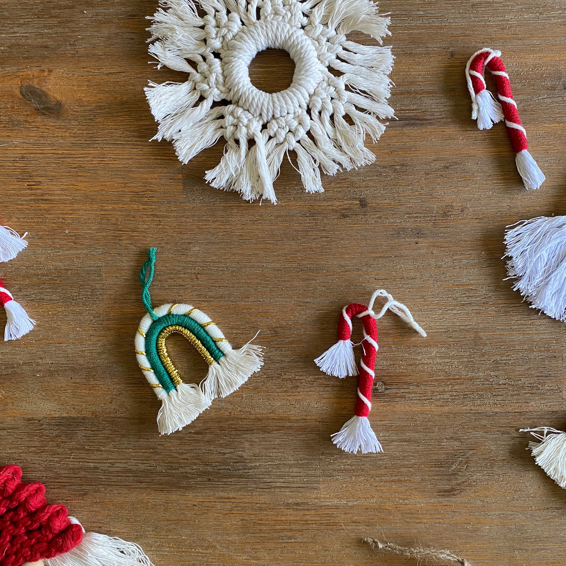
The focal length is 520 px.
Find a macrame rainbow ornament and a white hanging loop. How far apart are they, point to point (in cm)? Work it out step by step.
Macrame rainbow ornament: at (202, 341), depth ≈ 29.1 cm
White hanging loop: at (393, 309), depth ≈ 28.9 cm
Offset across the image ≈ 10.7 cm
Depth offset = 29.1 − 28.9 = 0.2 cm
Total distance = √(offset across the image² + depth offset²) = √(10.7² + 0.2²) = 10.7 cm
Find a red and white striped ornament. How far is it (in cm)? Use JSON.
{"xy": [366, 372], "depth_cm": 28.6}
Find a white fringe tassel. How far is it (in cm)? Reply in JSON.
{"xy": [232, 370], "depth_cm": 28.9}
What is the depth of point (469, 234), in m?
0.293
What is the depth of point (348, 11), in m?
0.285
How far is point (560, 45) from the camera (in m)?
0.292
